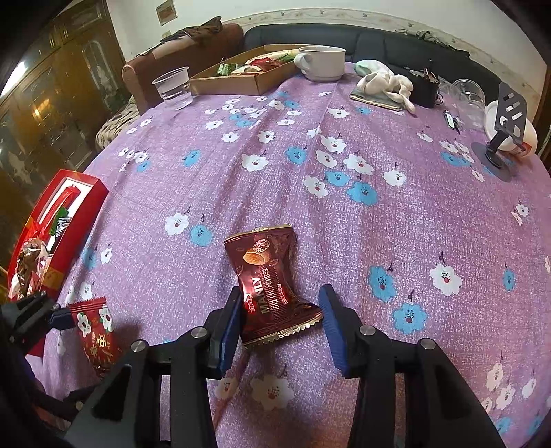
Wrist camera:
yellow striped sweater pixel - can't see any yellow striped sweater
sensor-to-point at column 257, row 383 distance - 4 inches
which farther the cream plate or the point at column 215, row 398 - not in this picture
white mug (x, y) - column 322, row 62
